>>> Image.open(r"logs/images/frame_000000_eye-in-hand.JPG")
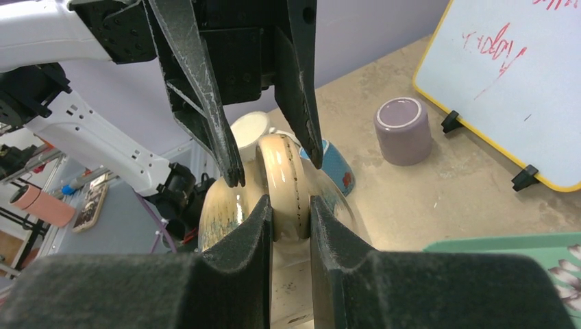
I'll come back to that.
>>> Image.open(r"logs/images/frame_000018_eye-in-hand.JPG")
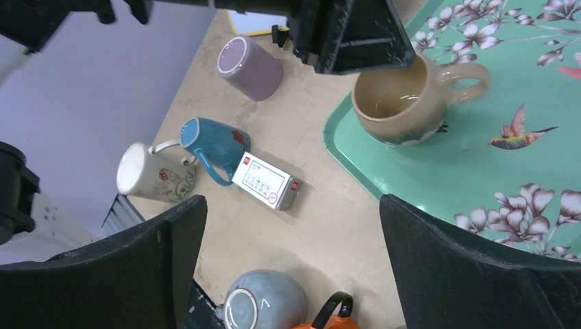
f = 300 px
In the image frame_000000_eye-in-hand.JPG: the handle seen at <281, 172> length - 5.1 cm
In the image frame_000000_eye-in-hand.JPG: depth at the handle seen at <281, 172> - 12.9 cm
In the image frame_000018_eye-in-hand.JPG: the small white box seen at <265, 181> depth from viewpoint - 45.2 cm
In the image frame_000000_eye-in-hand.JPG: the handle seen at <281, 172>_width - 1.7 cm
